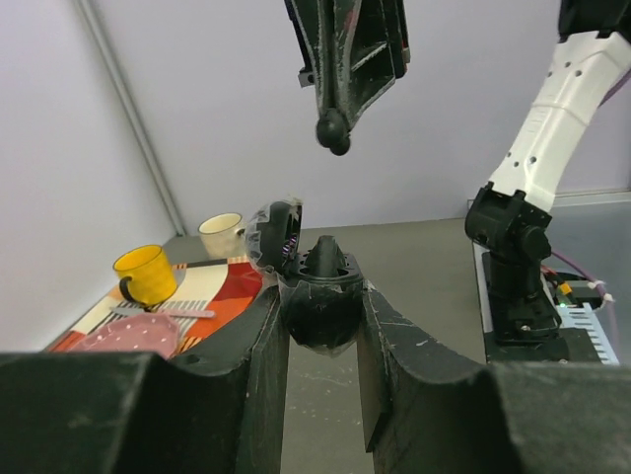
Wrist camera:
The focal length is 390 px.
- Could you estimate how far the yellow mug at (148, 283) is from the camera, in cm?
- 67.6 cm.
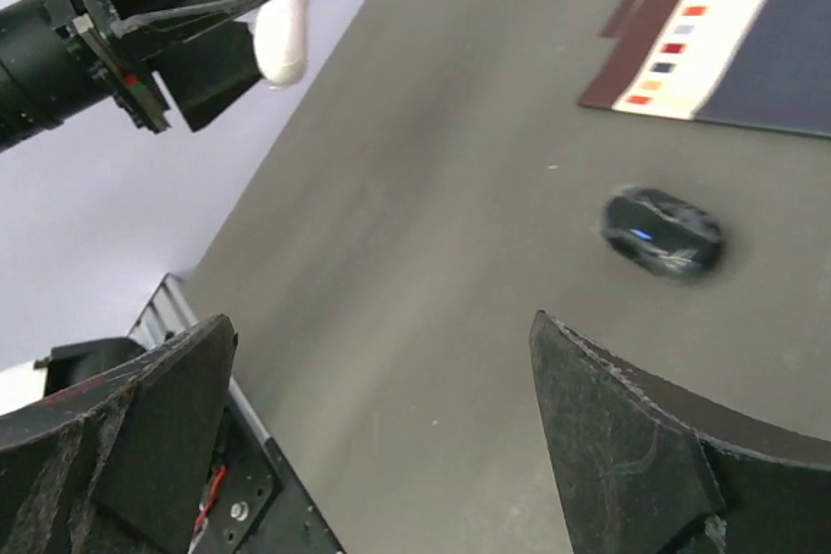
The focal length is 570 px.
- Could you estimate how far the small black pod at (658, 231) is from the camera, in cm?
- 28.2 cm.
